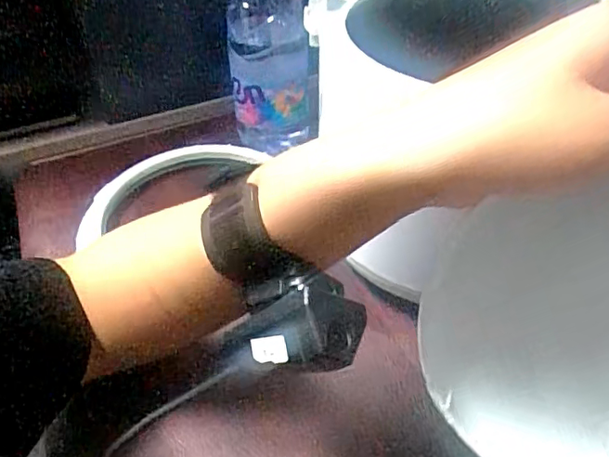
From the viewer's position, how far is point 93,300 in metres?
0.306

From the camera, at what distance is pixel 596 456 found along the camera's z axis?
0.298m

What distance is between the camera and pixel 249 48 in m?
0.495

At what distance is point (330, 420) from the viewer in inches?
13.79

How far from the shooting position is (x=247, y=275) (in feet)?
0.853

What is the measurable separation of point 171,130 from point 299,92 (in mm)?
151

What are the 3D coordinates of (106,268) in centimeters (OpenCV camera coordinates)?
(-10.9, 2.2, 30.2)

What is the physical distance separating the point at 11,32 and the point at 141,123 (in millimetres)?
149

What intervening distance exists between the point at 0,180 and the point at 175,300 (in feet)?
1.165

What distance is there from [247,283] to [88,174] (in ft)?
1.199

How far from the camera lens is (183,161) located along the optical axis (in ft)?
1.701

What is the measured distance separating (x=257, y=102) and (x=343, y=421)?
0.294m

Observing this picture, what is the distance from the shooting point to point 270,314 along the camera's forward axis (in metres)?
0.252

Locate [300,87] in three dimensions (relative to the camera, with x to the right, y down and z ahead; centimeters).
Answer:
(-0.5, -12.4, 49.9)

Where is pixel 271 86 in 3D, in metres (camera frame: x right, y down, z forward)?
(-0.031, -0.125, 0.499)

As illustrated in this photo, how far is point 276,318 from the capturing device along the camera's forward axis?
248 millimetres

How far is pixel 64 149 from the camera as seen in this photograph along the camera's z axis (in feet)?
1.812

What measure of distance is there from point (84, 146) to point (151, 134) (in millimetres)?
68

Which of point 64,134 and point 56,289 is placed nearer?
point 56,289
